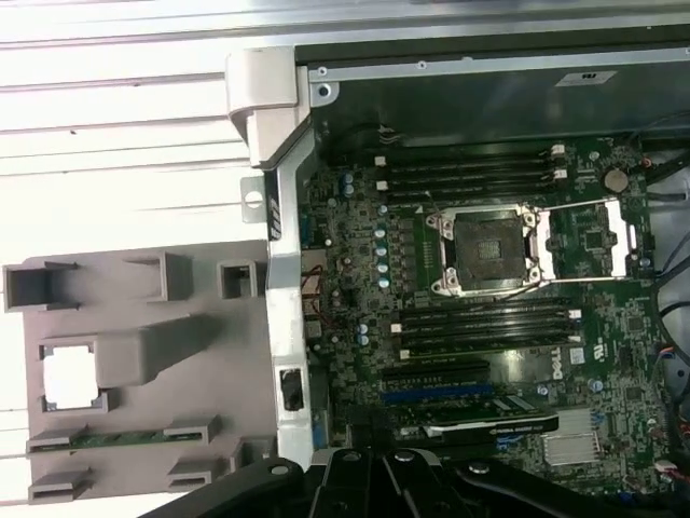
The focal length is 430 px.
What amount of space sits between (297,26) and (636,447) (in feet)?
1.548

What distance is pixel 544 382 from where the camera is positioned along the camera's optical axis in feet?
1.175

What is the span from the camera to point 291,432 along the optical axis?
0.202 metres

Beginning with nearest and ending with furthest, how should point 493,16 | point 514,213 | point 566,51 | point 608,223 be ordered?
point 566,51 < point 608,223 < point 514,213 < point 493,16

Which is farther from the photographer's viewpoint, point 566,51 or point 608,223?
point 608,223

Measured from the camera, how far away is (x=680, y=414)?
35.8 centimetres

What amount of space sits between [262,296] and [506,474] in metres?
0.286

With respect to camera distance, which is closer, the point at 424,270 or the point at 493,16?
the point at 424,270

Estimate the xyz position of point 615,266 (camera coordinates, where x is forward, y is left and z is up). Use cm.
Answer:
(31.6, -20.3, -0.1)

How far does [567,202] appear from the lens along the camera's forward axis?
0.364m

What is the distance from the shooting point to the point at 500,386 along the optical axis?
1.168ft

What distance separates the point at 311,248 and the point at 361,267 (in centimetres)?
4.9

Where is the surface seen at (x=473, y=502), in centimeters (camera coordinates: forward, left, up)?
(10.5, -3.2, -5.9)

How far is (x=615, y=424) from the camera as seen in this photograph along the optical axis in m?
0.358

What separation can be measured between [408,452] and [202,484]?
0.939ft

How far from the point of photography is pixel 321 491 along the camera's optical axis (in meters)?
0.093

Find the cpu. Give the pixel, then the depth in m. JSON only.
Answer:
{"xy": [72, 378], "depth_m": 0.346}

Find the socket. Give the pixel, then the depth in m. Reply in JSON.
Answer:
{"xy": [482, 246], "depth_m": 0.358}

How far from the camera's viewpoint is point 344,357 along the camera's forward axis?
1.163 ft
